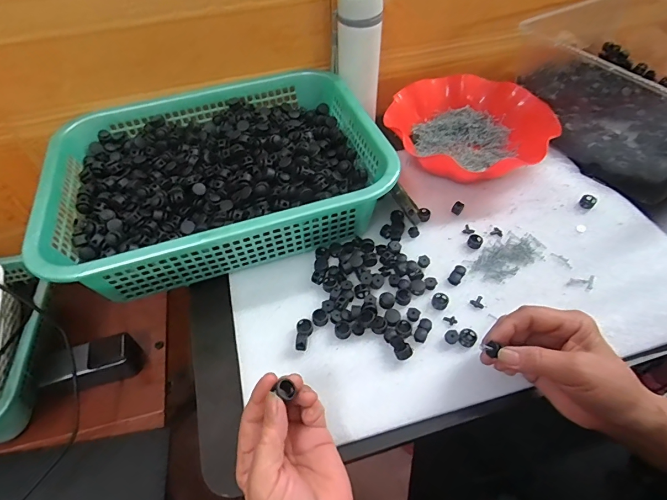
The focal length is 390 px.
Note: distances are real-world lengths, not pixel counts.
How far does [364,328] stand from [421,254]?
0.124 m

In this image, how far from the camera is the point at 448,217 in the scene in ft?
1.692

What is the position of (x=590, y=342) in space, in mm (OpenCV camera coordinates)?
(209, 76, 320)

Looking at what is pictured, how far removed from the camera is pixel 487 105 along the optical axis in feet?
2.223

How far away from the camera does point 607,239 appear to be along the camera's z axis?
1.563 feet

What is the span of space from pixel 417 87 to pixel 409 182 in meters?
0.168

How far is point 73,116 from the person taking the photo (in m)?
0.539

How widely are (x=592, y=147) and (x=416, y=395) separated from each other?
1.465 feet

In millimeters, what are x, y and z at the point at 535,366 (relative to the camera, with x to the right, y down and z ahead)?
(163, 93, 316)

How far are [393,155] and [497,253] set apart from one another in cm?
17.3

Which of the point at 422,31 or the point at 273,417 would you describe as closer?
the point at 273,417

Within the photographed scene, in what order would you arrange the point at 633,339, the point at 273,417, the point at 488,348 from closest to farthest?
the point at 273,417, the point at 488,348, the point at 633,339

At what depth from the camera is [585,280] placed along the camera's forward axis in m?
0.446

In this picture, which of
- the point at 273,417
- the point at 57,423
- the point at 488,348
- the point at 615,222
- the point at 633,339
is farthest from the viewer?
the point at 57,423

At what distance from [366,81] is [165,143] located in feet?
0.998

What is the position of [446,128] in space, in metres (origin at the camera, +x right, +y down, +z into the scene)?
(0.177, -0.190, 0.616)

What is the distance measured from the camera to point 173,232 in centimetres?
45.8

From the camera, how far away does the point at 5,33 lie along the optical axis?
0.455m

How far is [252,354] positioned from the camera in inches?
15.95

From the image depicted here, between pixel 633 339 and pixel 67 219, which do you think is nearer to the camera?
pixel 633 339

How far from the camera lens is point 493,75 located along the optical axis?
73.4 centimetres

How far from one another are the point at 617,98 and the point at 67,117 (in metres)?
0.862

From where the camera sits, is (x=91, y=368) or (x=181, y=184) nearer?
(x=181, y=184)
